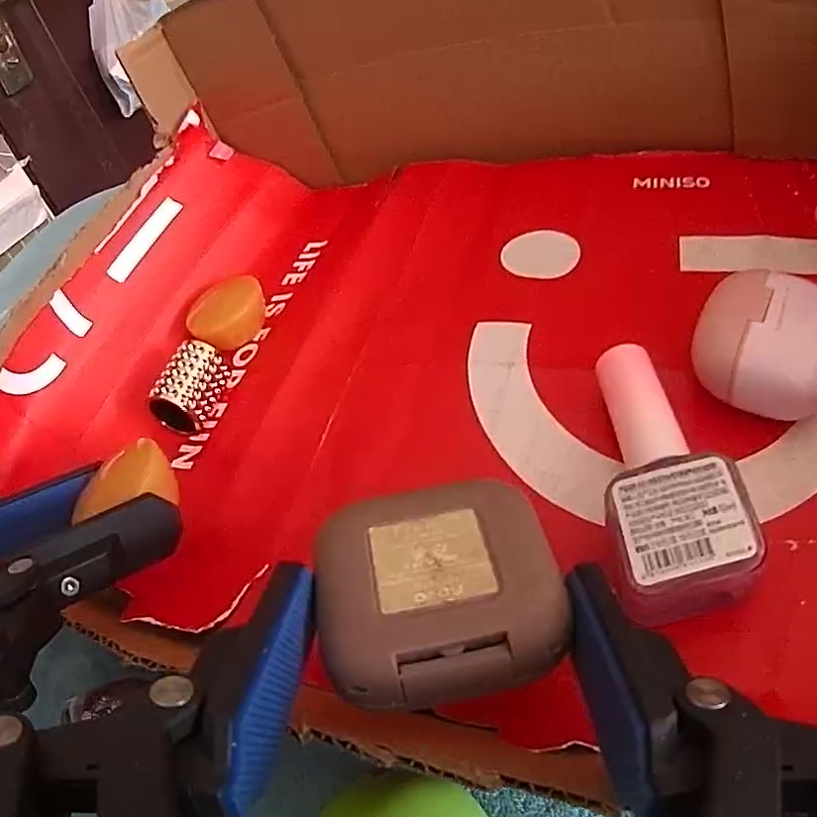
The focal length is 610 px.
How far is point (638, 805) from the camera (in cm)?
6.6
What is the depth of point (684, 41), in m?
0.20
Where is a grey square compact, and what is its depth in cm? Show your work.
Location: (437, 588)
Edge pixels: (317, 618), (559, 572)
Apparent size = √((559 − 317)² + (618 − 572)²) = 246 px
Real size ≈ 4.6 cm
Depth = focal length × real size ÷ apparent size = 610 × 4.6 ÷ 246 = 11.4 cm
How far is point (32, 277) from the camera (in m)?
0.44
